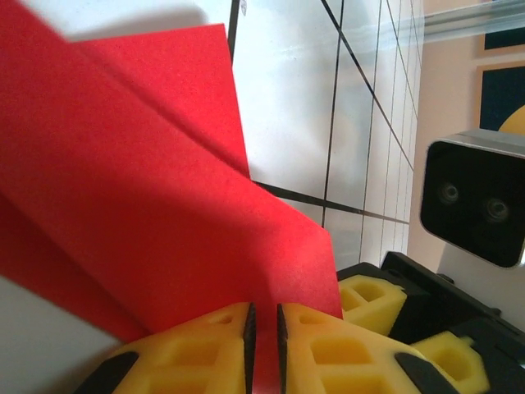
Input: Should the jaws be shifted right to match up with the red paper seen at 148,204?
[1] Yes
[2] No
Output: [2]
Input: Find how much the red paper seen at 148,204 is above or below the end effector axis, per the wrist camera.
[1] 40 millimeters up
[2] 40 millimeters down
Output: [1]
Input: Need depth of the red paper seen at 148,204 from the camera.
[1] 70 millimeters
[2] 128 millimeters
Output: [1]
